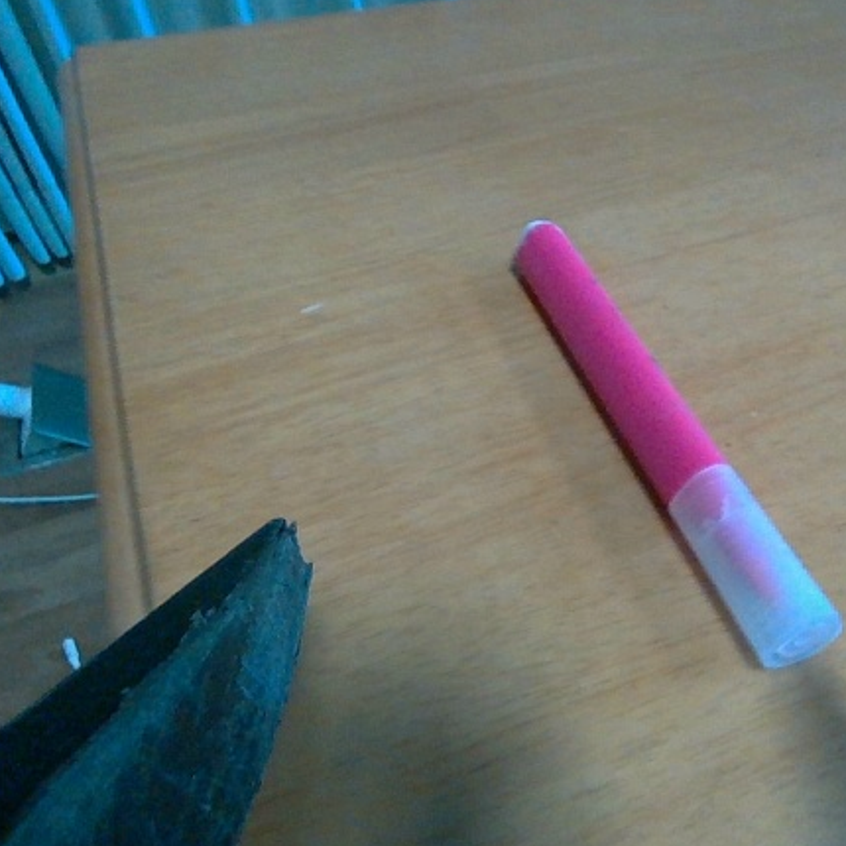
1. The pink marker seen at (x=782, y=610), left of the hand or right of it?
Right
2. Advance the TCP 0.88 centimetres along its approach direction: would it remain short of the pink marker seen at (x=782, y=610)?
Yes
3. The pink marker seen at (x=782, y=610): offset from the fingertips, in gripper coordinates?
Right by 3.2 centimetres, down by 2.9 centimetres and forward by 2.0 centimetres
